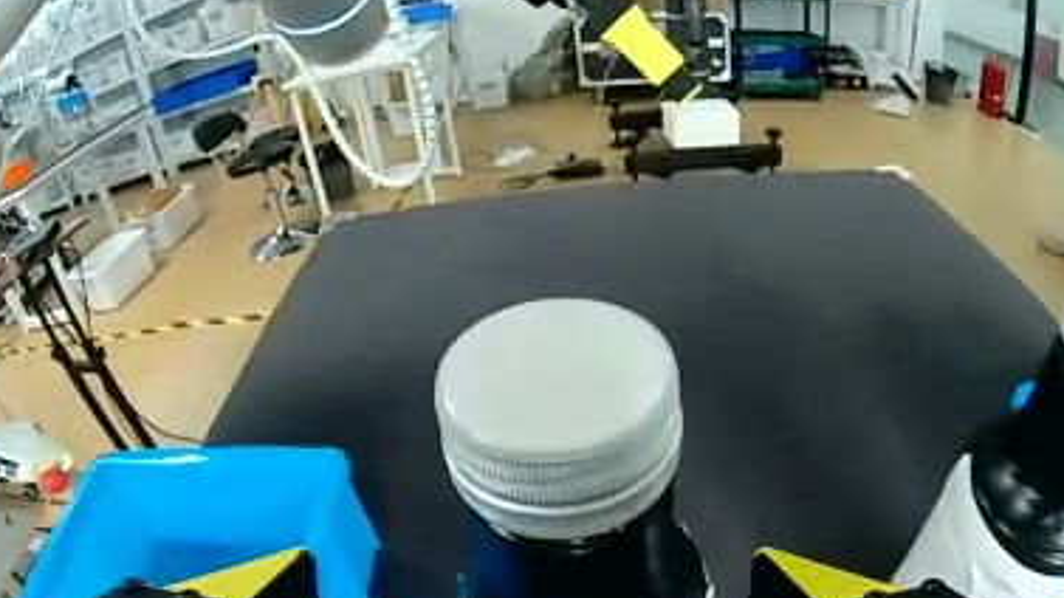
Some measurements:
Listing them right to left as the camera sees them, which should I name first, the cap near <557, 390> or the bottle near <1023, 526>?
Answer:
The bottle.
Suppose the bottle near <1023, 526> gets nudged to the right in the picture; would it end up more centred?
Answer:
No.
